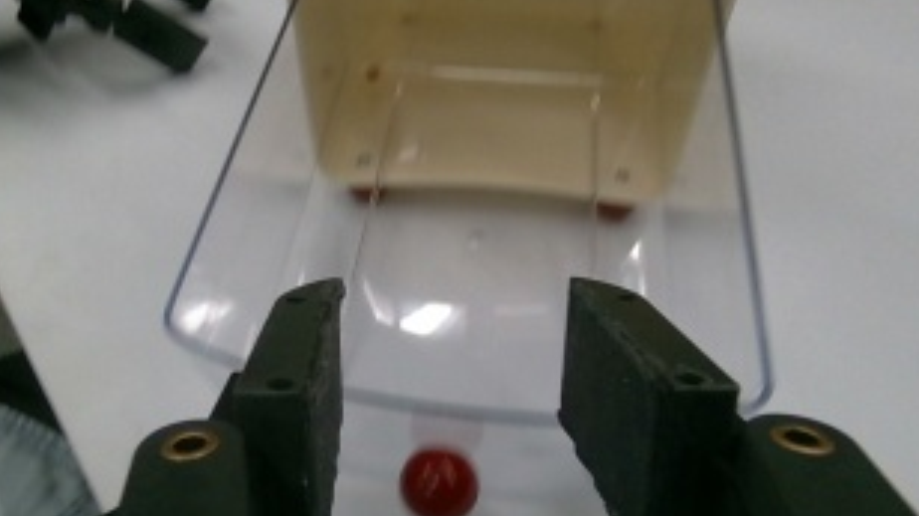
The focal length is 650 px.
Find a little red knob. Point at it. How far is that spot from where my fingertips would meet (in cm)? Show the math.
Where the fingertips would meet: at (450, 320), depth: about 11.2 cm
Little red knob: at (437, 478), depth: about 14.4 cm
Forward = object depth - fingertip depth = 14.4 - 11.2 = 3.2 cm
Right of the fingertips: about 0.0 cm
Down from the fingertips: about 3.7 cm
Distance = sqrt(forward^2 + right^2 + down^2) = sqrt(3.2^2 + 0.0^2 + 3.7^2) = 4.9 cm
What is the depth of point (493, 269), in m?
0.227
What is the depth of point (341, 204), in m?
0.252
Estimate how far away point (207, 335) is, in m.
0.204
